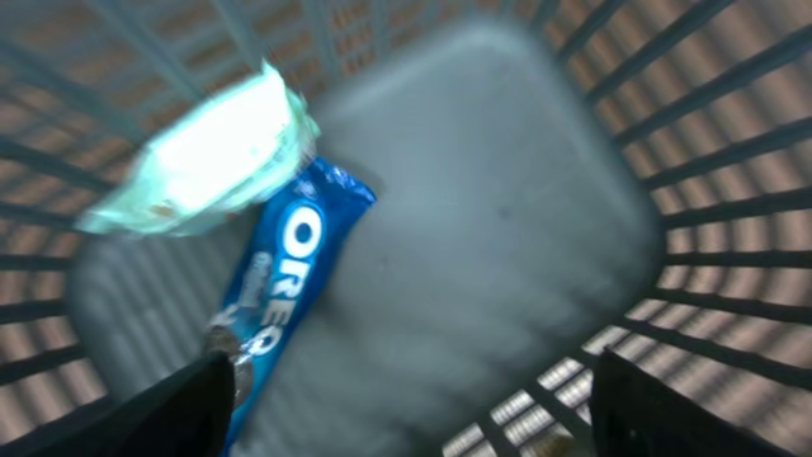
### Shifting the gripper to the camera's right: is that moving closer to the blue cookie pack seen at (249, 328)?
no

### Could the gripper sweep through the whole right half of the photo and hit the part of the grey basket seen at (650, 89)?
yes

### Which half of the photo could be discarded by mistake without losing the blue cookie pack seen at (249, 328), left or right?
right

